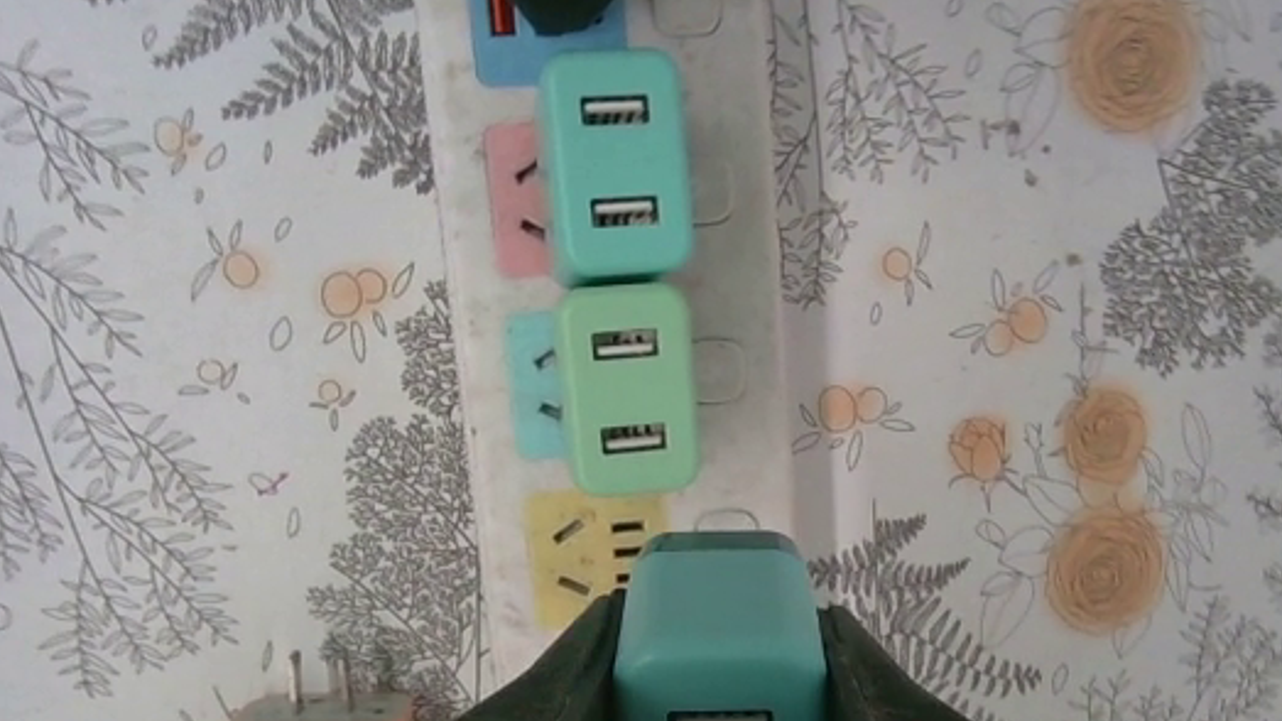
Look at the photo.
A helper must lay a rope straight from the camera to one object. Which requires the longest rope, the teal socket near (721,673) or the white power strip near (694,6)?
=> The white power strip
If the teal socket and the white power strip were lined up directly in front of the lens without changing how far each is from it, which would stay fully visible, the white power strip or the teal socket?
=> The teal socket
